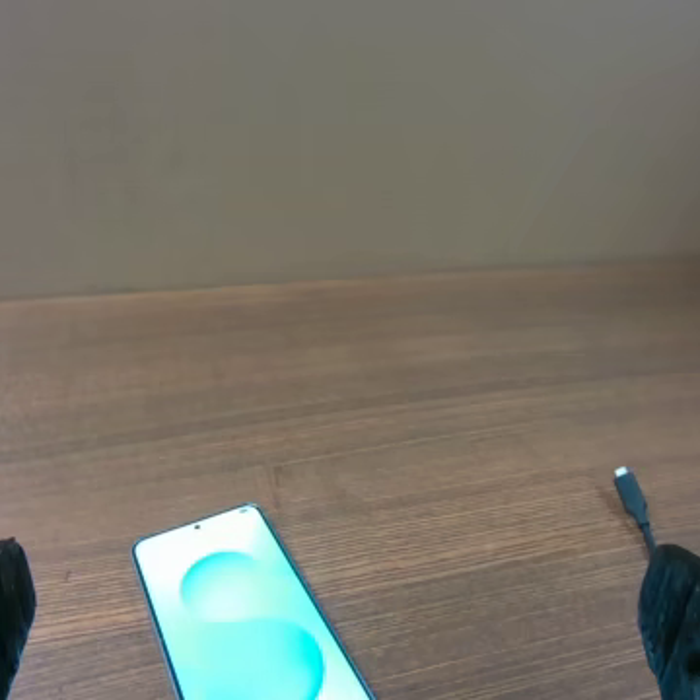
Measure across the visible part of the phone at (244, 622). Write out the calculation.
Physical size ≈ 6.9 cm
Opposite edges: (164, 649), (313, 599)
Apparent size = √((313 - 164)² + (649 - 599)²) = 157 px
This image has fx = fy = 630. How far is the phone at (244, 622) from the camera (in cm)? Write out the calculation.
Distance from the camera = focal length · physical size / apparent size = 630 · 6.9 / 157 = 27.7 cm
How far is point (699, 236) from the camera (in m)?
0.75
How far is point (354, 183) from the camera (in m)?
0.61
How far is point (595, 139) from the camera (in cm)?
65.6
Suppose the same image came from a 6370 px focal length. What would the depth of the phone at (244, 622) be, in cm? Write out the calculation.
Distance from the camera = focal length · physical size / apparent size = 6370 · 6.9 / 157 = 280.0 cm
